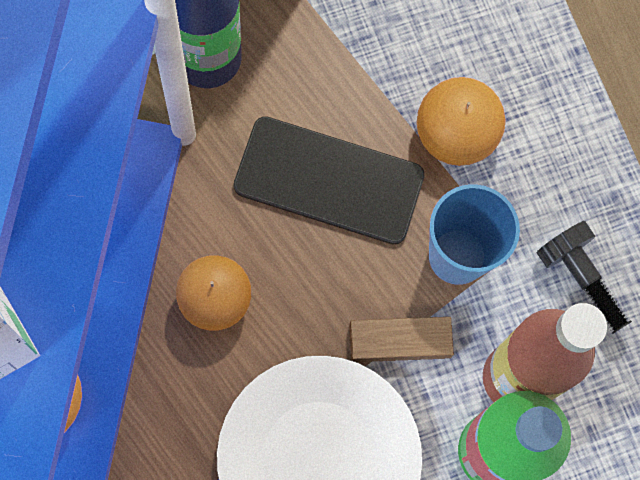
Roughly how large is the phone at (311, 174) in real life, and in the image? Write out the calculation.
True size ≈ 15.1 cm
Opposite edges: (244, 153), (414, 207)
Size in the image = √((414 − 244)² + (207 − 153)²) = 178 px
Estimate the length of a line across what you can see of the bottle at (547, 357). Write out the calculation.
True size ≈ 5.8 cm
Opposite edges: (518, 326), (574, 385)
Size in the image = √((574 − 518)² + (385 − 326)²) = 81 px
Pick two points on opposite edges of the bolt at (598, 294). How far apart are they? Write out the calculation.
True size ≈ 9.2 cm
Opposite edges: (559, 234), (621, 328)
Size in the image = √((621 − 559)² + (328 − 234)²) = 113 px
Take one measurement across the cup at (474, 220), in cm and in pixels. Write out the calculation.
True size ≈ 7.4 cm
Opposite edges: (474, 185), (474, 279)
Size in the image = 279 − 185 = 94 px
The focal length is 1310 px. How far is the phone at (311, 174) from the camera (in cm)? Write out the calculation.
Depth = focal length × true size ÷ size in the image = 1310 × 15.1 ÷ 178 = 111.1 cm
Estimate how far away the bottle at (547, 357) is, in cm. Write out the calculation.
Depth = focal length × true size ÷ size in the image = 1310 × 5.8 ÷ 81 = 93.8 cm
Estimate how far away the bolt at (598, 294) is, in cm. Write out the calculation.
Depth = focal length × true size ÷ size in the image = 1310 × 9.2 ÷ 113 = 106.7 cm
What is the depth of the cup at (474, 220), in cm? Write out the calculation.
Depth = focal length × true size ÷ size in the image = 1310 × 7.4 ÷ 94 = 103.1 cm
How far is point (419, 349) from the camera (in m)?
1.06
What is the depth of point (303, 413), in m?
1.06
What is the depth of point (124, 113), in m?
0.84
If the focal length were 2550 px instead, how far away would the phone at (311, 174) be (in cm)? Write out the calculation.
Depth = focal length × true size ÷ size in the image = 2550 × 15.1 ÷ 178 = 216.3 cm
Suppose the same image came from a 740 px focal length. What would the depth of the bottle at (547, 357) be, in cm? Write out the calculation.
Depth = focal length × true size ÷ size in the image = 740 × 5.8 ÷ 81 = 53.0 cm
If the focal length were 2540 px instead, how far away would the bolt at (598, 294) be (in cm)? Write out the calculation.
Depth = focal length × true size ÷ size in the image = 2540 × 9.2 ÷ 113 = 206.8 cm
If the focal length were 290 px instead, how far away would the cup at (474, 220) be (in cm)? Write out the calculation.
Depth = focal length × true size ÷ size in the image = 290 × 7.4 ÷ 94 = 22.8 cm
